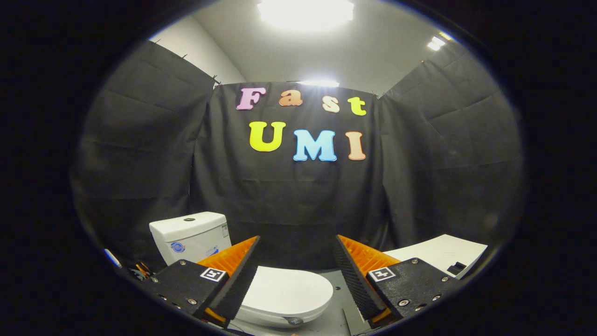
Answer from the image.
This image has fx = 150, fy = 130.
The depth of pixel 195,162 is 1.03 m.
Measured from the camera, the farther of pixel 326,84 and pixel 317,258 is pixel 326,84.
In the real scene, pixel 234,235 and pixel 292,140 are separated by 0.98 m, point to point.
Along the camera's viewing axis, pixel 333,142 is 1.19 m out.
